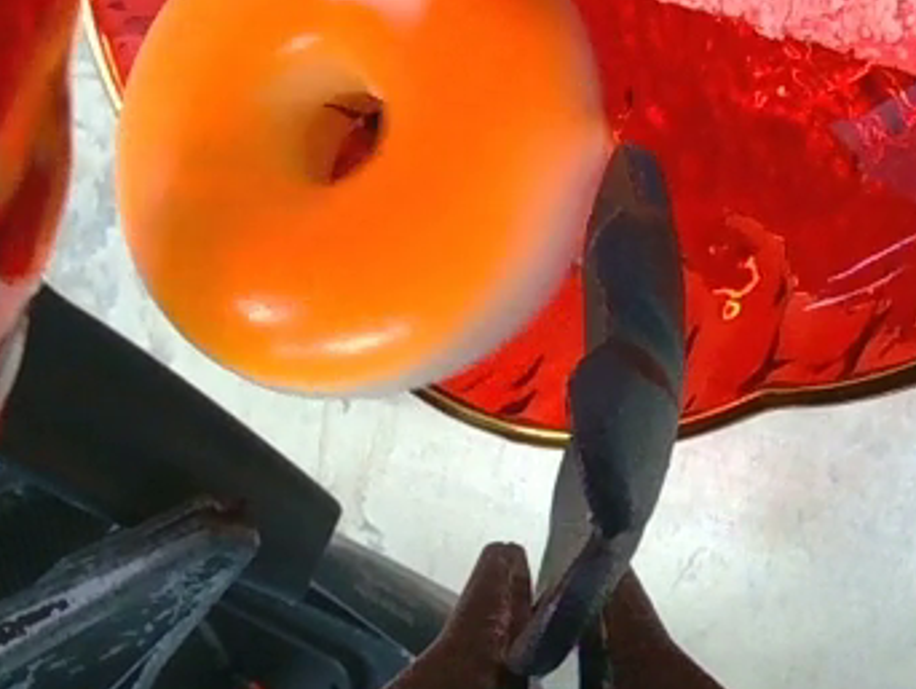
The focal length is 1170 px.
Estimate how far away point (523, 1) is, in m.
0.14
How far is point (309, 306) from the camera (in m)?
0.14
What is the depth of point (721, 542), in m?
0.33
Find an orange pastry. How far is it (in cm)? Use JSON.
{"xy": [346, 256], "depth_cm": 14.4}
